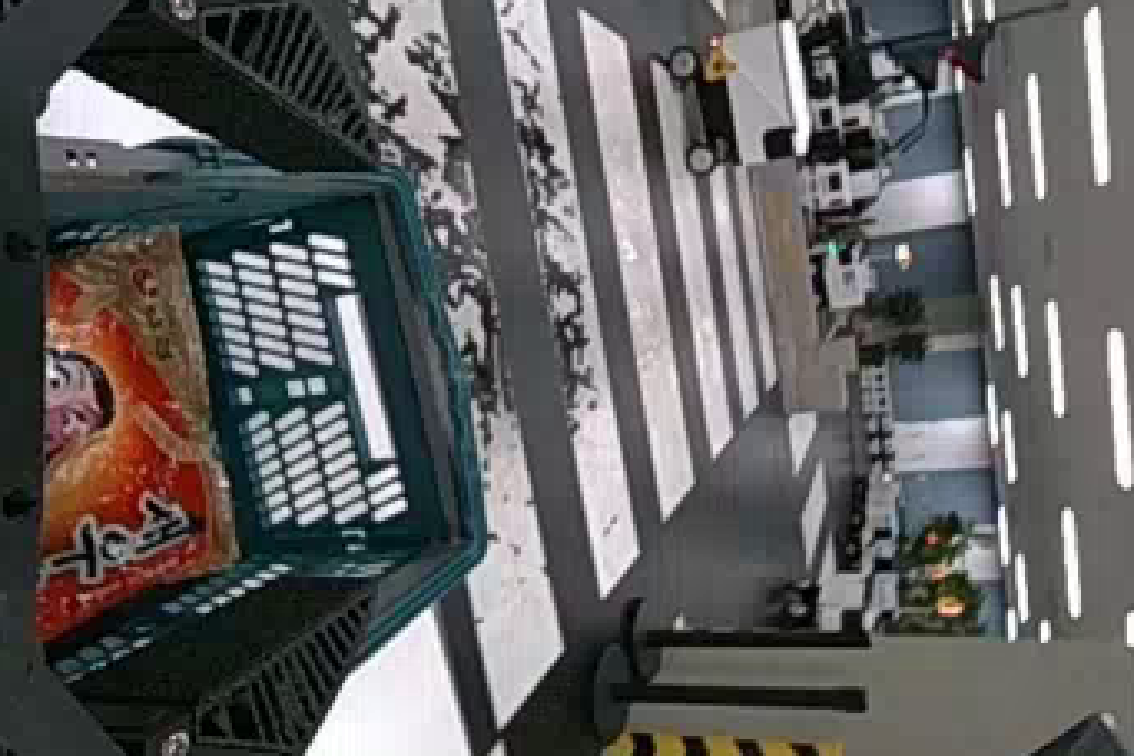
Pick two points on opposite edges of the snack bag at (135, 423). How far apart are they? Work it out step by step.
True size ≈ 16.0 cm
Edges: (135, 237), (135, 591)
Size in pixels = 591 − 237 = 354 px
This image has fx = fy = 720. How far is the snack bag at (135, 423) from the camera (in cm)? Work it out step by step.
Depth = focal length × true size ÷ size in pixels = 720 × 16.0 ÷ 354 = 32.5 cm
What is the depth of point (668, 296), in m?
3.690
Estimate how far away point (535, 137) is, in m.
2.473
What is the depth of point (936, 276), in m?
13.054
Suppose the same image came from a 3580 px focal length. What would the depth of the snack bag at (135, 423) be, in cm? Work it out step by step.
Depth = focal length × true size ÷ size in pixels = 3580 × 16.0 ÷ 354 = 161.8 cm
